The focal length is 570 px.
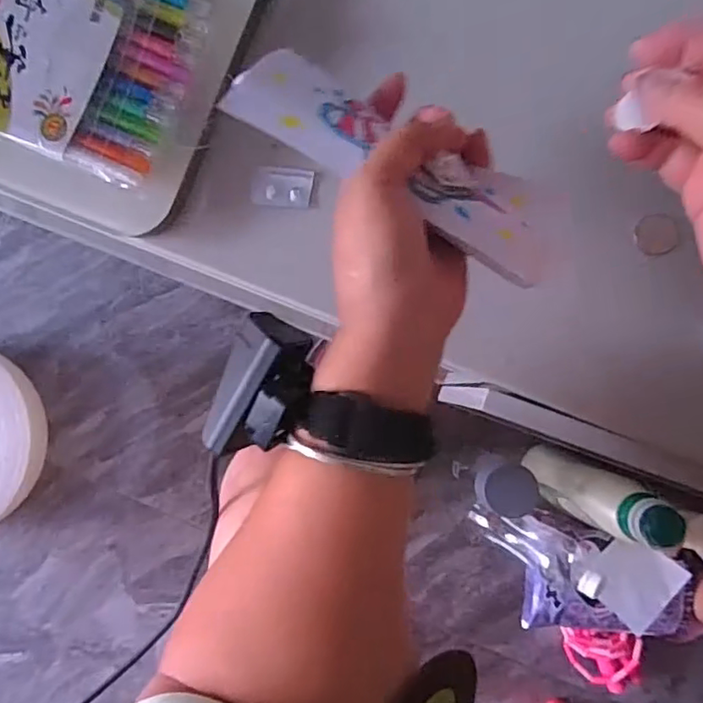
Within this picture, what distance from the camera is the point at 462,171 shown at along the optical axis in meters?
0.273

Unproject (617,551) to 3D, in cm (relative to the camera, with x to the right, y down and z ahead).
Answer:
(30.5, 23.0, 66.9)

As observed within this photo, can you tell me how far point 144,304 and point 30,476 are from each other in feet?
0.843

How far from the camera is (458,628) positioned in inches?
28.12

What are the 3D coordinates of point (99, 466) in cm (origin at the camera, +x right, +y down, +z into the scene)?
(-33.1, 15.1, 73.7)

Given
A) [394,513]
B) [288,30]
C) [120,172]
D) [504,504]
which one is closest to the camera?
[394,513]

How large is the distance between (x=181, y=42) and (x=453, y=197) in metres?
0.191

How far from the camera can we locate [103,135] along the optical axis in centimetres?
32.5

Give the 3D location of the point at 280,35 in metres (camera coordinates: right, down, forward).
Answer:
(-0.044, -0.195, 0.357)

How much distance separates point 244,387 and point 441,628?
579mm

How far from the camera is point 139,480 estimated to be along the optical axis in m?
0.728

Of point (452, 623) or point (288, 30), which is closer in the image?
point (288, 30)

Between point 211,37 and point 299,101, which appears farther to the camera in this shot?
point 211,37

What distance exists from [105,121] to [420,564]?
2.010ft

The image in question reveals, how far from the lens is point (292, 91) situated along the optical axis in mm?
267

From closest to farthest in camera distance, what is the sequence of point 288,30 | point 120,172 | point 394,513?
1. point 394,513
2. point 120,172
3. point 288,30

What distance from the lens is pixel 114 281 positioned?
75.2cm

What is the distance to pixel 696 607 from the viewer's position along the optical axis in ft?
2.106

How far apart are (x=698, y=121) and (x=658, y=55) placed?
0.163 ft

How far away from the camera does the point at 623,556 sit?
66.7 cm

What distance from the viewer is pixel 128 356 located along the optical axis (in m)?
0.751

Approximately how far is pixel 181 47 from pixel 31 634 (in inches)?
29.27

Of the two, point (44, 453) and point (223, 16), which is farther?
point (44, 453)
